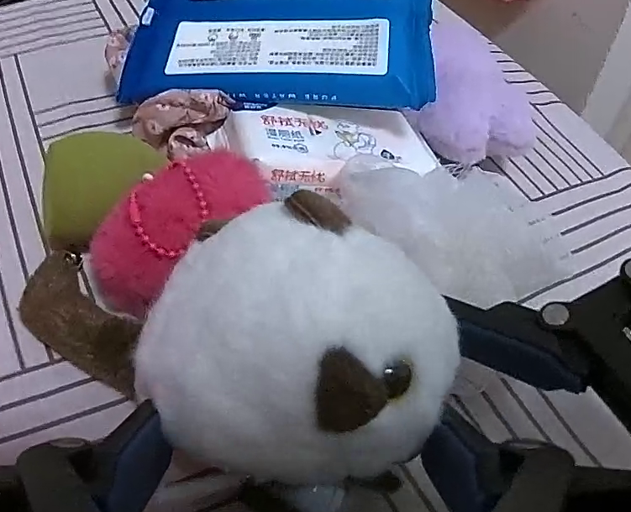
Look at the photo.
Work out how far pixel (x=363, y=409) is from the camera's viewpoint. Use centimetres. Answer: 12.3 centimetres
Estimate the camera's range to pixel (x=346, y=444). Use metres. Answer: 0.127 metres
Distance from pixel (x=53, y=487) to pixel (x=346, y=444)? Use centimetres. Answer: 6.3 centimetres
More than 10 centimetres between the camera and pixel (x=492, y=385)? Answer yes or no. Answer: yes
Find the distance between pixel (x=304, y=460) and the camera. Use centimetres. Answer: 12.9 centimetres
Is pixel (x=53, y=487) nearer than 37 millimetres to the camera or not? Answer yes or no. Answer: no
